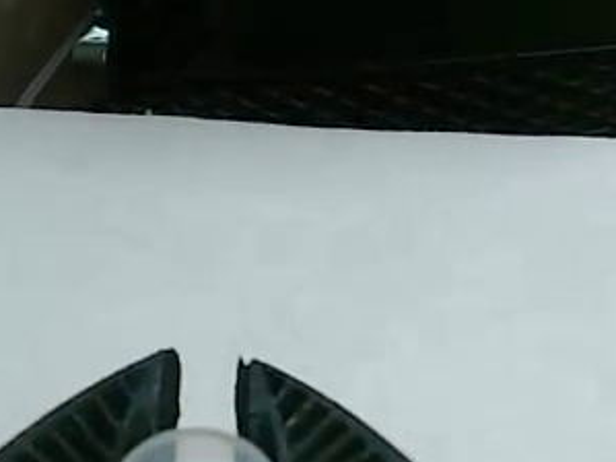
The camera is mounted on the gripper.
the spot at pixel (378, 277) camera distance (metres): 0.341
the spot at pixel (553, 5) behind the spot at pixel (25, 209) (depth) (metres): 0.178
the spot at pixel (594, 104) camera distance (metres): 0.595
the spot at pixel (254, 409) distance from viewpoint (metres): 0.127
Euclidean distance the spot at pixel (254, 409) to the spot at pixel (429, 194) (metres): 0.258
